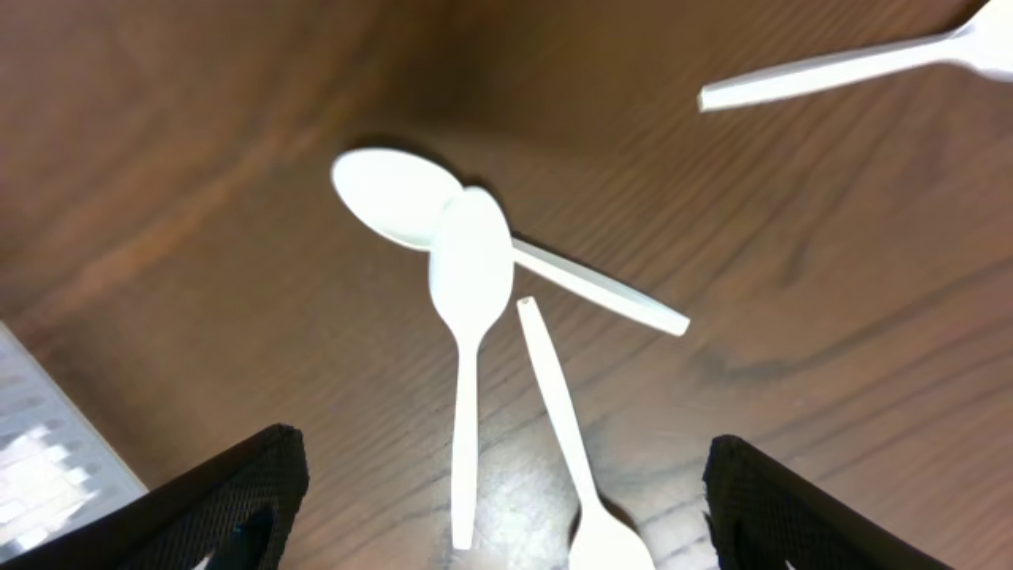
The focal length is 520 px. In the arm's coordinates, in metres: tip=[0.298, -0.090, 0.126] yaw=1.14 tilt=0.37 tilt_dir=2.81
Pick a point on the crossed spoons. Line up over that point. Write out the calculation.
Crossed spoons: at (467, 301)
Where the gripper would land: (515, 340)
Offset right in the image ≈ -0.021 m
Offset up in the image ≈ 0.018 m
Image right, in the arm's axes = (cos(yaw), sin(yaw)) = (cos(1.14), sin(1.14)) = (0.418, 0.909)
Image up, in the arm's axes = (-sin(yaw), cos(yaw)) = (-0.909, 0.418)
Move = offset right × image right + offset up × image up = -0.021 × (0.418, 0.909) + 0.018 × (-0.909, 0.418) = (-0.025, -0.012) m
New position = tip + move = (0.298, -0.090) + (-0.025, -0.012) = (0.273, -0.102) m
Length of the move = √((-0.025)² + (-0.012)²) = 0.028 m
Already lined up (within 0.02 m)? 0.028 ≥ 0.02, so no
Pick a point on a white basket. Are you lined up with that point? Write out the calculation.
White basket: at (40, 428)
Where the gripper would land: (515, 340)
Offset right in the image ≈ -0.226 m
Offset up in the image ≈ -0.045 m
Image right, in the arm's axes = (cos(yaw), sin(yaw)) = (cos(1.14), sin(1.14)) = (0.418, 0.909)
Image up, in the arm's axes = (-sin(yaw), cos(yaw)) = (-0.909, 0.418)
Move = offset right × image right + offset up × image up = -0.226 × (0.418, 0.909) + (-0.045) × (-0.909, 0.418) = (-0.054, -0.224) m
New position = tip + move = (0.298, -0.090) + (-0.054, -0.224) = (0.244, -0.314) m
Length of the move = √((-0.054)² + (-0.224)²) = 0.230 m
Lined up (within 0.02 m)? 0.230 ≥ 0.02, so no
